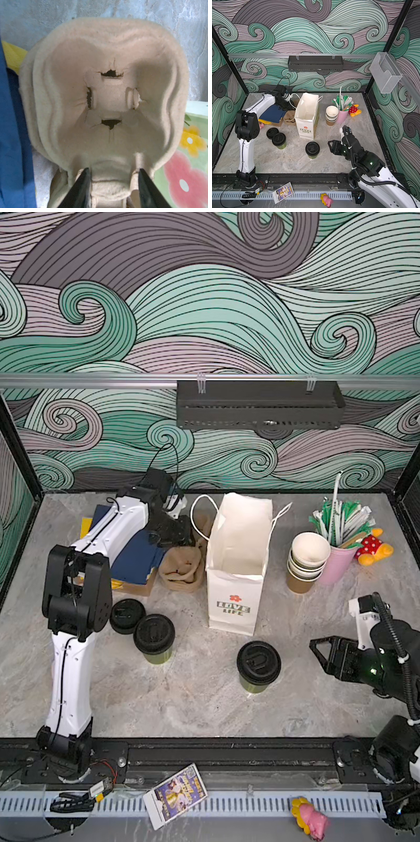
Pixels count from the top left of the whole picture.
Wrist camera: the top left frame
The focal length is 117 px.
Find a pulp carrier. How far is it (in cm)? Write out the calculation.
Pixel: (108, 54)
Edge pixels: (25, 114), (185, 110)
Span in the image = sqrt((185 - 25)**2 + (114 - 110)**2) = 160 px
Real span ~ 11.3 cm
Depth = focal length * real span / span in the image = 117 * 11.3 / 160 = 8.3 cm
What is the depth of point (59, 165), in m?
0.09
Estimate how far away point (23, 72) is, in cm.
7.9
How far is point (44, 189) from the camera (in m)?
0.16
